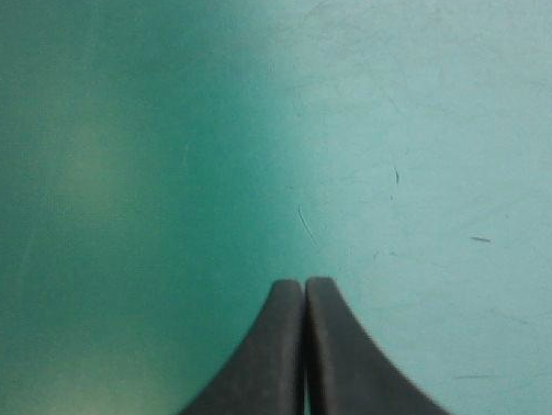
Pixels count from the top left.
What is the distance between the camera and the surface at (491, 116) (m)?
around 0.291 m
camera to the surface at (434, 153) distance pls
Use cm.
around 28.7 cm
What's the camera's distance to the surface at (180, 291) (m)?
around 0.274 m
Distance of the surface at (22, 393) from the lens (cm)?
around 26.4 cm
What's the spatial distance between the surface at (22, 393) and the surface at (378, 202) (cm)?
around 19.2 cm
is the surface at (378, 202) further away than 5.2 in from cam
yes
